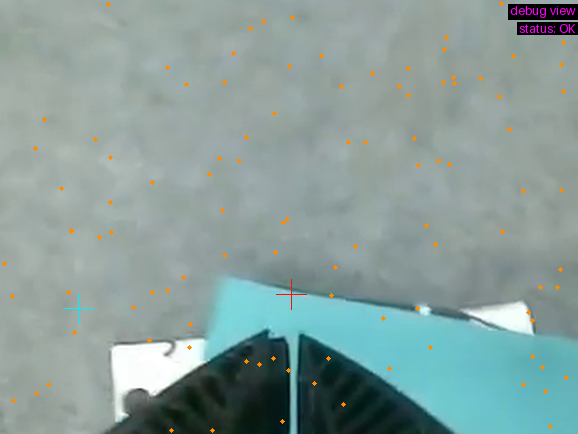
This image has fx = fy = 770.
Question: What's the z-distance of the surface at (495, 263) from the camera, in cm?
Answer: 31.5 cm or so.

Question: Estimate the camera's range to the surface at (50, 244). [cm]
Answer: Roughly 31.2 cm.

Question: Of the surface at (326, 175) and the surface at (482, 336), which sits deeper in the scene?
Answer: The surface at (326, 175).

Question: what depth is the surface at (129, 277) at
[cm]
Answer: Maybe 30.9 cm.

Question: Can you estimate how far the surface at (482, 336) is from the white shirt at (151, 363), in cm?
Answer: It's about 12.1 cm.

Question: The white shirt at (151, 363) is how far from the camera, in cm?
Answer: Looks like 28.7 cm.

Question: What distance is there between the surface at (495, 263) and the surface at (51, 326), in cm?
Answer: I get 17.9 cm.

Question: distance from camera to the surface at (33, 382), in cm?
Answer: Estimated at 29.5 cm.

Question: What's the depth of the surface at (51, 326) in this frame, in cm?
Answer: I'd estimate 30.2 cm.

